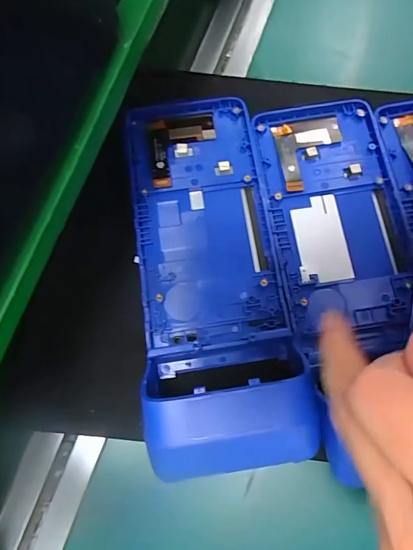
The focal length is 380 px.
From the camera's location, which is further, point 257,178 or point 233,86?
point 233,86

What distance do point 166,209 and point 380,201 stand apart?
0.442 ft

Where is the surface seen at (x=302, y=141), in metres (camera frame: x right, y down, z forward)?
(0.063, -0.087, 0.257)

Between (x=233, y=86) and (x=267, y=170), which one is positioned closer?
(x=267, y=170)

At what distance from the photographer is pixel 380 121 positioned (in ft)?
0.843

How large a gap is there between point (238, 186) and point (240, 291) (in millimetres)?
70

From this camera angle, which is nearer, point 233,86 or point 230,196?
point 230,196

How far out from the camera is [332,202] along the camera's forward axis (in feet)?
0.793

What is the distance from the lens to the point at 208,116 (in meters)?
0.268

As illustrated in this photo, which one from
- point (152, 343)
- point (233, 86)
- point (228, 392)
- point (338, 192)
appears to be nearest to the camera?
point (228, 392)

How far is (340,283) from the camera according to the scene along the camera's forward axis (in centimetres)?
22.3

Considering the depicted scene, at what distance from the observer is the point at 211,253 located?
236mm

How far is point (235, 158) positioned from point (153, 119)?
62 mm

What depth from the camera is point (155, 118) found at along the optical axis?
0.269 meters

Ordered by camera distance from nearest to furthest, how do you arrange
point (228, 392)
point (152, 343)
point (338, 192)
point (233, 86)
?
point (228, 392) → point (152, 343) → point (338, 192) → point (233, 86)

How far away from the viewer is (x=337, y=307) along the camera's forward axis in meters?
0.217

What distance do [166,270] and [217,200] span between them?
0.057 m

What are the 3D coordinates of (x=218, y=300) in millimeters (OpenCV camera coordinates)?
(7, 15, 224)

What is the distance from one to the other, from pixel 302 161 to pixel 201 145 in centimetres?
6.7

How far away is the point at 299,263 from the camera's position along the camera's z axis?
22.8 cm

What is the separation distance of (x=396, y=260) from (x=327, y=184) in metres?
0.064

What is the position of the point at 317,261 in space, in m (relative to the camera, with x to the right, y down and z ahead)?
(0.067, -0.008, 0.229)

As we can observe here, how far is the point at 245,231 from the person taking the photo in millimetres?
241
